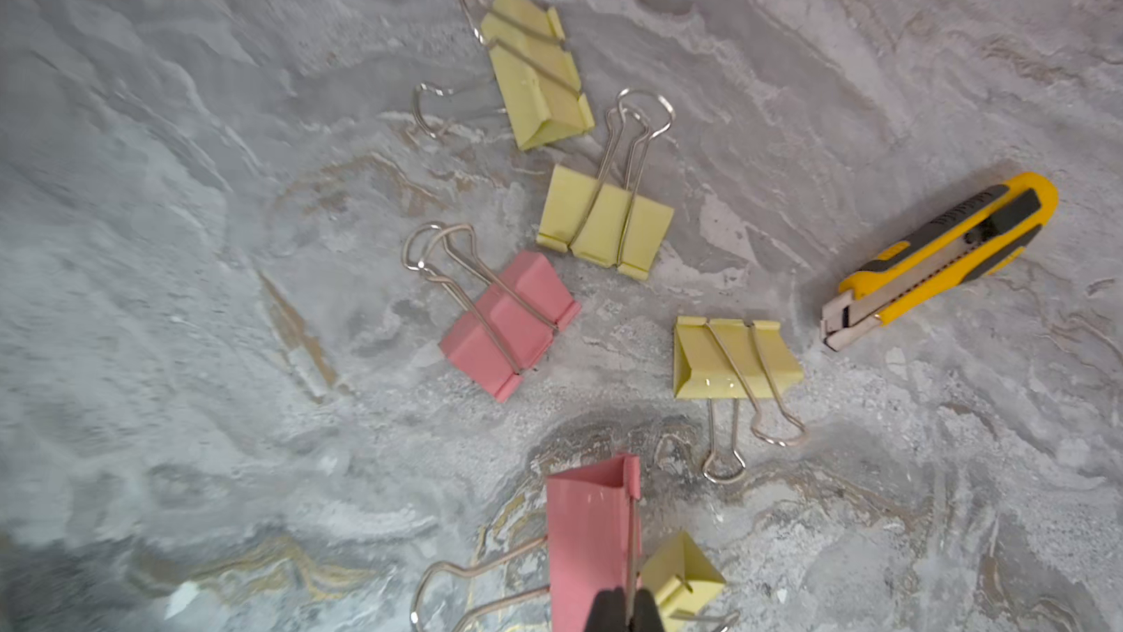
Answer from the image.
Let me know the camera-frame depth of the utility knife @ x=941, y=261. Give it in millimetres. approximately 233 mm
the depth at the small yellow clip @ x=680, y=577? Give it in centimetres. approximately 18.0 cm
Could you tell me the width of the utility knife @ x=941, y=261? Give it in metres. approximately 0.033 m
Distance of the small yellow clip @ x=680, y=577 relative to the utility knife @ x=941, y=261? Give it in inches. approximately 7.5 in
